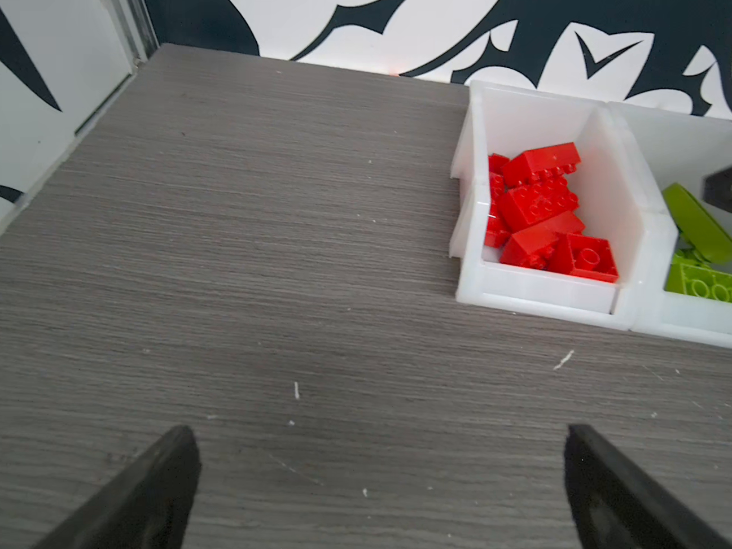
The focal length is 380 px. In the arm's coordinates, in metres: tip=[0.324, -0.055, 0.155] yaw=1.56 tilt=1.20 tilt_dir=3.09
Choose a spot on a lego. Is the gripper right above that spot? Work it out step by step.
Lego: at (583, 254)
Going straight down, the gripper lands at: (346, 530)
Gap right in the image: about 0.161 m
Gap up in the image: about 0.145 m
Image right, in the arm's axes = (cos(yaw), sin(yaw)) = (cos(1.56), sin(1.56)) = (0.011, 1.000)
Image up, in the arm's axes = (-sin(yaw), cos(yaw)) = (-1.000, 0.011)
Move = gap right * image right + gap up * image up = 0.161 * (0.011, 1.000) + 0.145 * (-1.000, 0.011) = (-0.143, 0.163) m
New position = tip + move = (0.324, -0.055) + (-0.143, 0.163) = (0.181, 0.108) m
Length of the move = sqrt((-0.143)^2 + 0.163^2) = 0.217 m
Lined up (within 0.02 m)? 0.217 >= 0.02, so no
